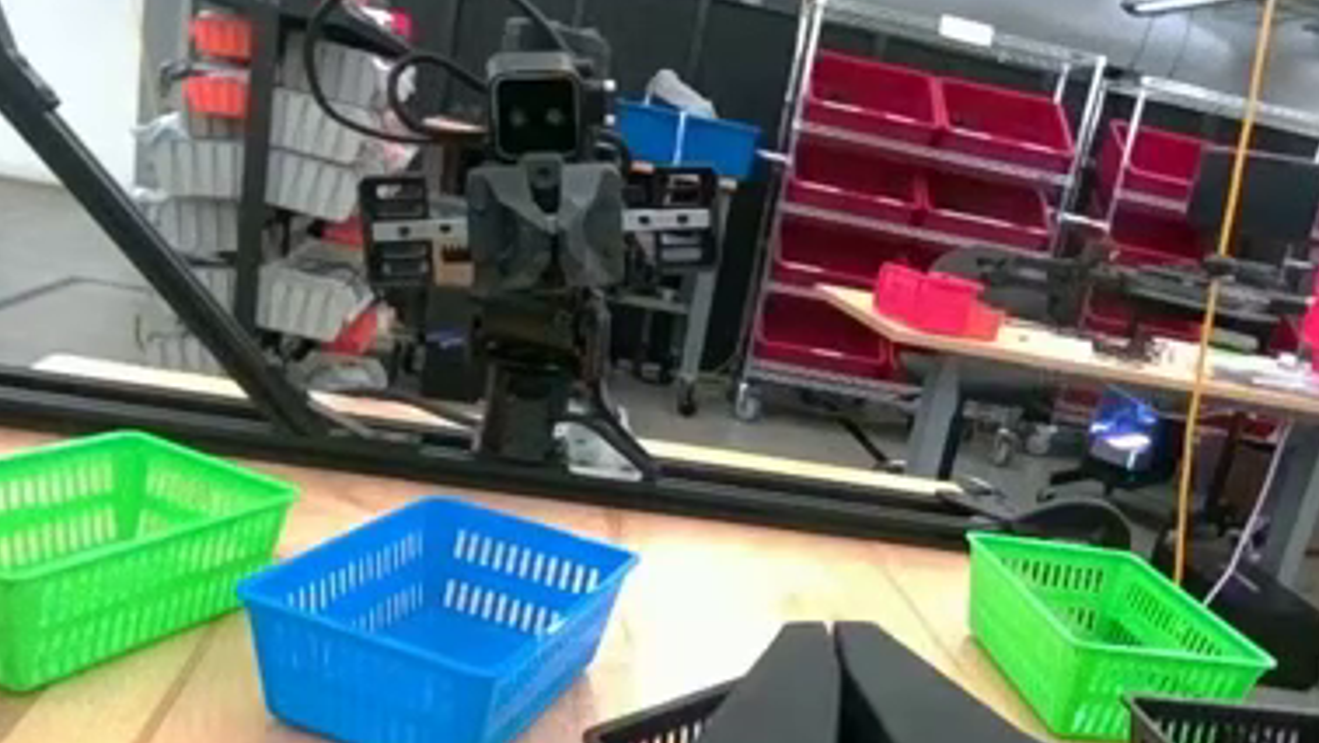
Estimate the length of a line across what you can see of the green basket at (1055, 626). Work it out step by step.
Physical size ≈ 15.8 cm
Edge pixels: (970, 627), (1272, 665)
Size in the image = sqrt((1272 - 970)^2 + (665 - 627)^2) = 304 px
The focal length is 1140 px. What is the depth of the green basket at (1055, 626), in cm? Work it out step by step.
Depth = focal length * physical size / size in the image = 1140 * 15.8 / 304 = 59.2 cm
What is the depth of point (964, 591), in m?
0.732
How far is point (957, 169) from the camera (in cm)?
451.5
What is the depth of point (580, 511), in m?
0.741
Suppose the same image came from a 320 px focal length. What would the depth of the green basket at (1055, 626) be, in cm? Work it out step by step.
Depth = focal length * physical size / size in the image = 320 * 15.8 / 304 = 16.6 cm
